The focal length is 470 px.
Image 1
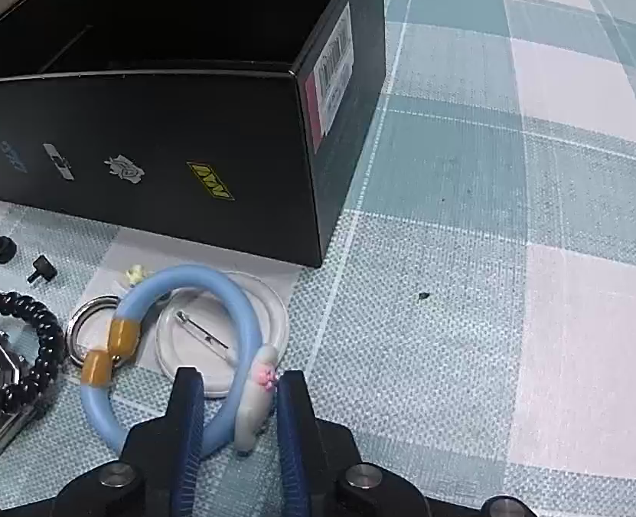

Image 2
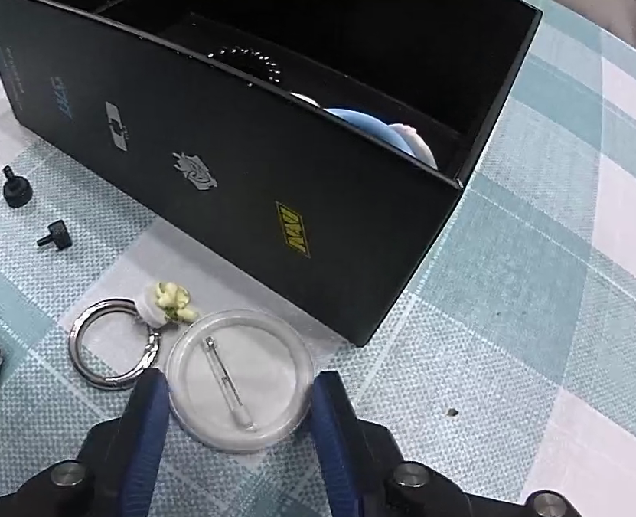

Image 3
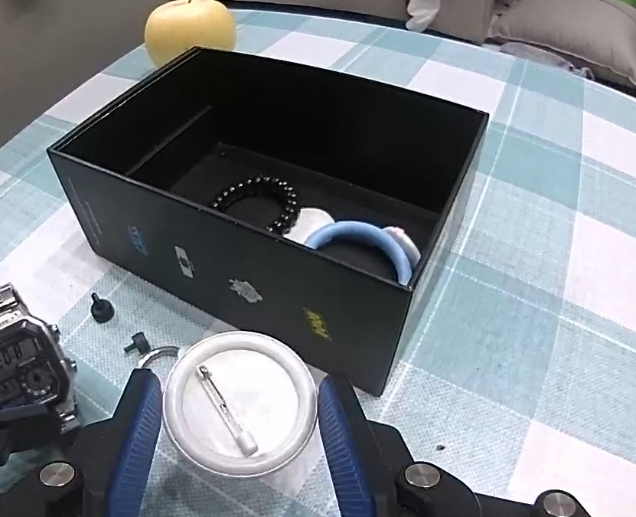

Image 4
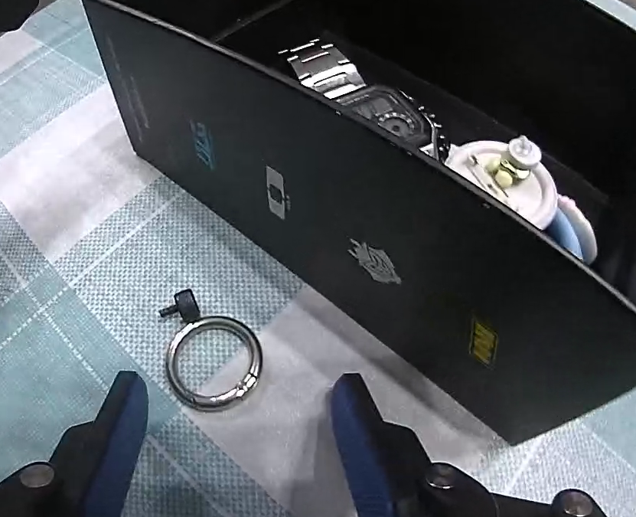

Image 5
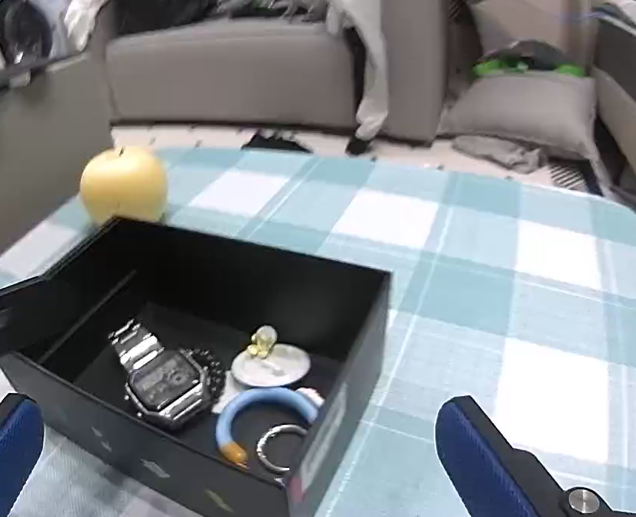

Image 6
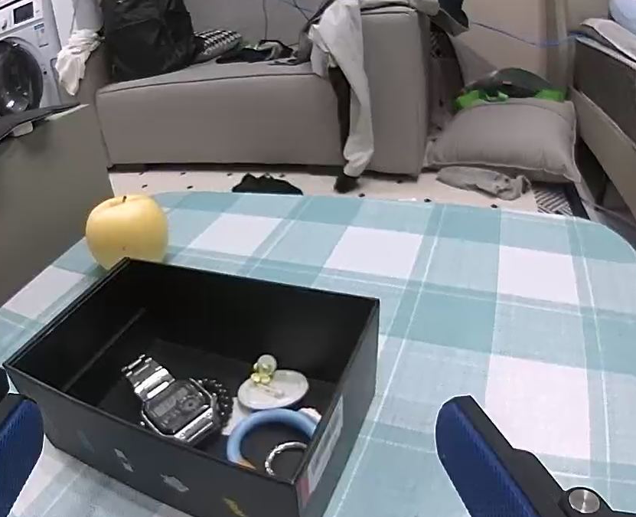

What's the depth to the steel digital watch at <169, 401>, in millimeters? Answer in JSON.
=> {"result_mm": 250}
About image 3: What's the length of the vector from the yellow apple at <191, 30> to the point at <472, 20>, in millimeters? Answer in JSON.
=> {"result_mm": 1109}
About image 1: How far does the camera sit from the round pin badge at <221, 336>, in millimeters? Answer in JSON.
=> {"result_mm": 142}
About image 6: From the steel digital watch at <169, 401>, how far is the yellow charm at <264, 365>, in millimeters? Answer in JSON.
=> {"result_mm": 63}
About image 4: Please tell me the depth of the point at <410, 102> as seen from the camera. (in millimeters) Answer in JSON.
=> {"result_mm": 153}
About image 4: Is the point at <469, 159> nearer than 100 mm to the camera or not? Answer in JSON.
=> {"result": false}
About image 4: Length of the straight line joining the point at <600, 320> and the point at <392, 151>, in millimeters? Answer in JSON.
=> {"result_mm": 49}
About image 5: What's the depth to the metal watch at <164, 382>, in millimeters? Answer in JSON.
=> {"result_mm": 226}
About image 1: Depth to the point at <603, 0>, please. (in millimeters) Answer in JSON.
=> {"result_mm": 270}
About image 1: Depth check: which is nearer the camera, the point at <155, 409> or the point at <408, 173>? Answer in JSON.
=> {"result": "point at <155, 409>"}
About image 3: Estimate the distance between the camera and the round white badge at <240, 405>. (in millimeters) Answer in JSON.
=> {"result_mm": 122}
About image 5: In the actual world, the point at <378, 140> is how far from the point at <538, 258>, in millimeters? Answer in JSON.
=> {"result_mm": 1104}
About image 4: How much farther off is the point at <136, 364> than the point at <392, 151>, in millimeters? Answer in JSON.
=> {"result_mm": 46}
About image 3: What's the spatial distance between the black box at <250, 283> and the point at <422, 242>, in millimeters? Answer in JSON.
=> {"result_mm": 108}
